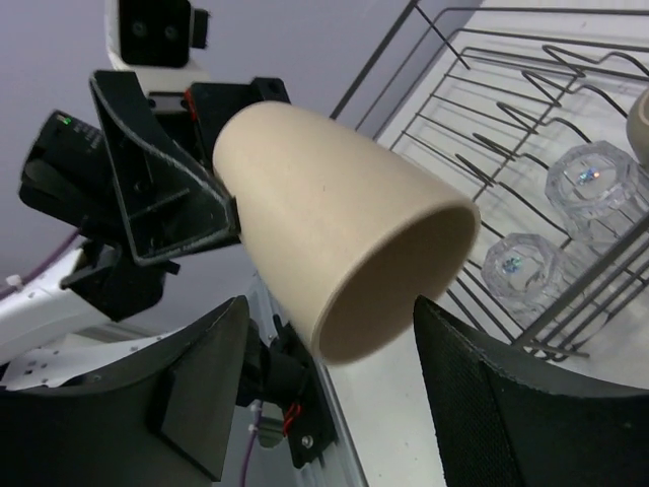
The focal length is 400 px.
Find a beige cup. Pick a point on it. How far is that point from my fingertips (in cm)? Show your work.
Where the fingertips would meet: pixel (328, 297), depth ≈ 14.9 cm
Beige cup: pixel (352, 232), depth ≈ 12.1 cm
Ahead = object depth - fingertip depth = 12.1 - 14.9 = -2.8 cm
Right of the fingertips ≈ 0.7 cm
Down from the fingertips ≈ -2.3 cm
Straight-line distance = sqrt(ahead^2 + right^2 + down^2) = sqrt((-2.8)^2 + 0.7^2 + (-2.3)^2) = 3.7 cm
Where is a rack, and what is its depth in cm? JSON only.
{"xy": [523, 85], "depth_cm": 43.8}
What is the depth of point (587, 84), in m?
0.376
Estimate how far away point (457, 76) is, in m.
0.538
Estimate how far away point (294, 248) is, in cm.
13.3
